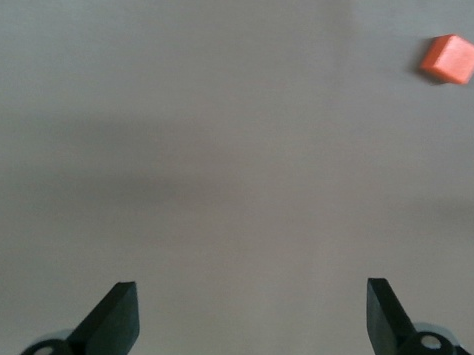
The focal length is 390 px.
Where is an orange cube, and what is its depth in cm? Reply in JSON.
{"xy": [452, 58], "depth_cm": 50.3}
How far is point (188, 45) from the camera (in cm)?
53.7
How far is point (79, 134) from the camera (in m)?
0.558
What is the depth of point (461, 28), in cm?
54.0
